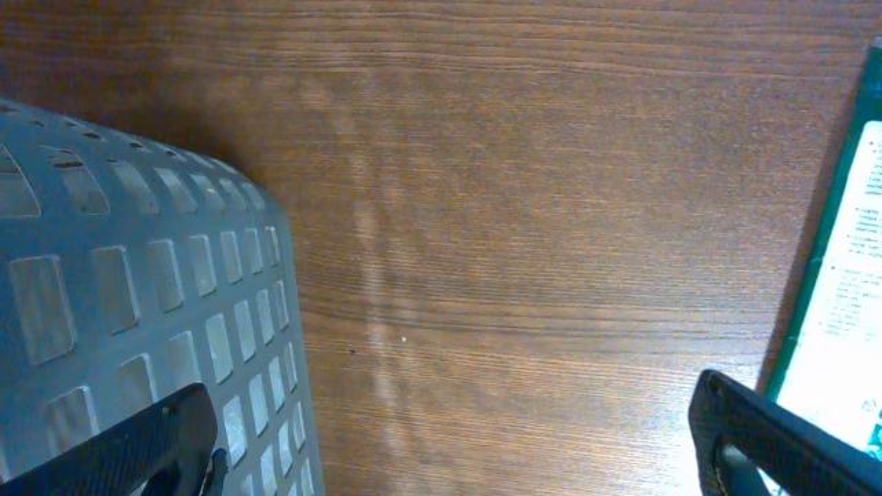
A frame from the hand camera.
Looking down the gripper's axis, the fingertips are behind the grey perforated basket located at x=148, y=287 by 6 centimeters.
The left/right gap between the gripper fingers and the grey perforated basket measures 10 centimeters to the left.
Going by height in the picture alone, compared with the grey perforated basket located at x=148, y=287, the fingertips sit lower.
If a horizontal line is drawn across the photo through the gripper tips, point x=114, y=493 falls below it.
